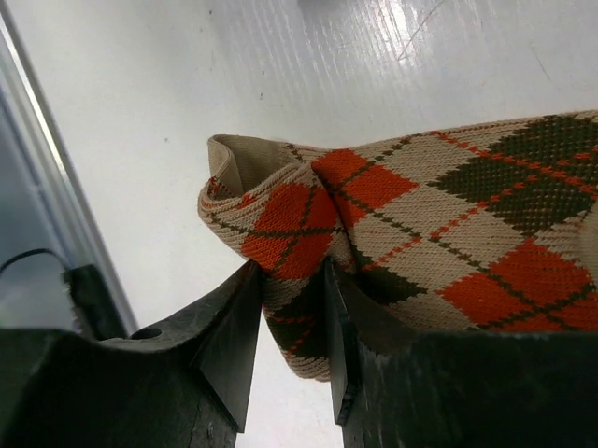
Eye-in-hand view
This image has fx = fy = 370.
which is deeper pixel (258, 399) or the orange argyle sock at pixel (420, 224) The farther one is pixel (258, 399).
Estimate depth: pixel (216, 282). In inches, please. Its depth is about 8.9 in.
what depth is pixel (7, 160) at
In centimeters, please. 37.7 cm.
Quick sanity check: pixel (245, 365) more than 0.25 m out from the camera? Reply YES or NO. NO.
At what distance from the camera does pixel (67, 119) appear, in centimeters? Maybe 27.8 cm.
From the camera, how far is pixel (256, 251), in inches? Roughly 5.2 in.
